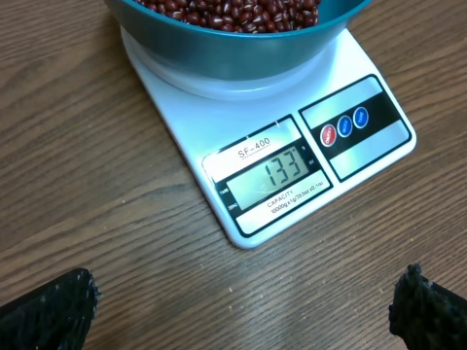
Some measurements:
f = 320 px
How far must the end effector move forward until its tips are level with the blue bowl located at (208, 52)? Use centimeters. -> 8.1 centimeters along the approach axis.
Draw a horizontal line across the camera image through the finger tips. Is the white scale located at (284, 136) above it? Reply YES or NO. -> YES.
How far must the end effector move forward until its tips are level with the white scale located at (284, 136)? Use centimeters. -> 12.6 centimeters along the approach axis.
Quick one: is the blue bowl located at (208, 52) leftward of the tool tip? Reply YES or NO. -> YES
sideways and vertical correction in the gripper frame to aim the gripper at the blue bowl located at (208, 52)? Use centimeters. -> You'd move 1.8 centimeters to the left and 5.9 centimeters up.
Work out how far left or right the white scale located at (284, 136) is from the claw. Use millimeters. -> Something like 23 millimeters to the right.
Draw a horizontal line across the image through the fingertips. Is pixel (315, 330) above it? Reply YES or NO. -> NO.
